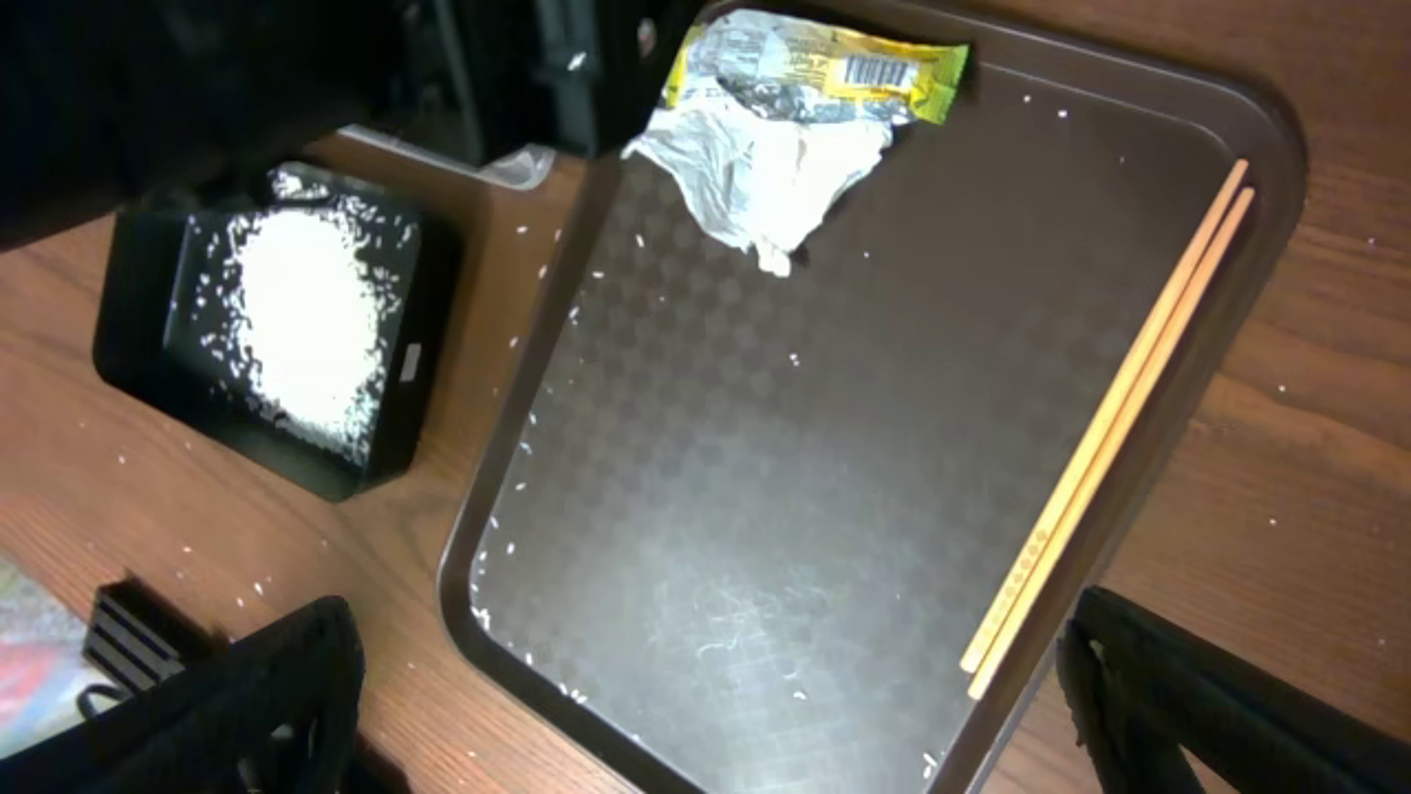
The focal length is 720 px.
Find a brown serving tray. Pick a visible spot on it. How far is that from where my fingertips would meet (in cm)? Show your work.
Where the fingertips would meet: at (697, 657), depth: about 9.5 cm
Brown serving tray: at (781, 448), depth: about 35.7 cm
Ahead = object depth - fingertip depth = 35.7 - 9.5 = 26.2 cm
Right of the fingertips: about 4.1 cm
Down from the fingertips: about -0.8 cm
Straight-line distance = sqrt(ahead^2 + right^2 + down^2) = sqrt(26.2^2 + 4.1^2 + (-0.8)^2) = 26.5 cm
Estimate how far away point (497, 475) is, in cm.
42.0
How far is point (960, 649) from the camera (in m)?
0.33
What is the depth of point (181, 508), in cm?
53.2
